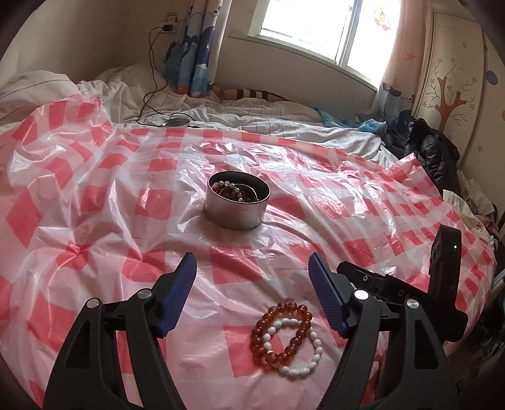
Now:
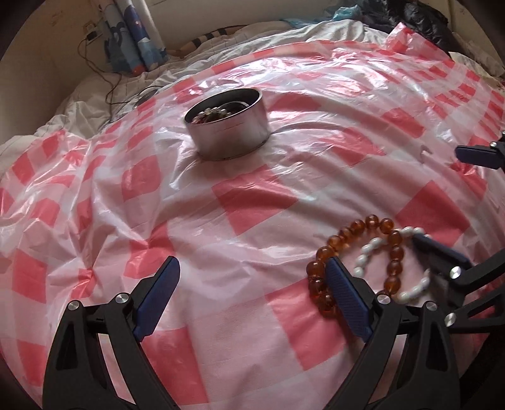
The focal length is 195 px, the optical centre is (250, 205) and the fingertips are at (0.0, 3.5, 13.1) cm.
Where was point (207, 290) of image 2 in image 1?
[187, 309]
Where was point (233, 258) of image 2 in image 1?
[209, 297]
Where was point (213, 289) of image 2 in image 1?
[191, 310]
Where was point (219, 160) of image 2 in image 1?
[218, 225]
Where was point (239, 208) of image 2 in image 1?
[222, 268]
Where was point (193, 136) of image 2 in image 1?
[207, 197]
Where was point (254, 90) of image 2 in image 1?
[265, 184]
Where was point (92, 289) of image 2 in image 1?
[82, 267]
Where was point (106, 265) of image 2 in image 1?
[104, 255]
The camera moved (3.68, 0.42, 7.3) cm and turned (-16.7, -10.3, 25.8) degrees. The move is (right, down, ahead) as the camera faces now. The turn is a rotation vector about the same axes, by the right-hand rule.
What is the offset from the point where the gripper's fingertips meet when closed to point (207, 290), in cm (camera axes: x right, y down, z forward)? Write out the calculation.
Same point in image 1: (187, 309)
Lens distortion: noticeable, but triangulation still works here
Without the rotation = (187, 309) rotated by (16.7, 10.3, -25.8) degrees = (260, 251)
Disparity in x = 260 - 207 = 53 px
Pixels from centre = 260 - 250 = 10 px
Depth = (focal length × move right - pixels from centre × move ahead) / disparity = (195 × 3.68 - 10 × 7.3) / 53 = (717.6 - 73) / 53 = 644.6 / 53 = 12.2 cm
Right of the camera ≈ -2.9 cm
Down from the camera ≈ 5.8 cm
Offset = (right, down, depth) - fingertips = (-2.9, 5.8, 12.2) - (0.0, 3.5, 13.1) = (-2.9, 2.3, -0.9) cm
Is that point where the fingertips would close? no
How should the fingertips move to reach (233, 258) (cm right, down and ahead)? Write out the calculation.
Same point in image 1: (209, 297)
Lens distortion: small
Without the rotation = (209, 297) rotated by (16.7, 10.3, -25.8) degrees = (274, 236)
Disparity in x = 274 - 233 = 41 px
Pixels from centre = 274 - 250 = 24 px
Depth = (focal length × move right - pixels from centre × move ahead) / disparity = (195 × 3.68 - 24 × 7.3) / 41 = (717.6 - 175.2) / 41 = 542.4 / 41 = 13.2 cm
Right of the camera = (x - centre x) × depth / focal length = (233 - 250) × 13.2 / 195 = -1.2 cm
Down from the camera = (y - centre y) × depth / focal length = (258 - 205) × 13.2 / 195 = 3.6 cm
Offset = (right, down, depth) - fingertips = (-1.2, 3.6, 13.2) - (0.0, 3.5, 13.1) = (-1.2, 0.1, 0.1) cm
Is that point where the fingertips would close? yes
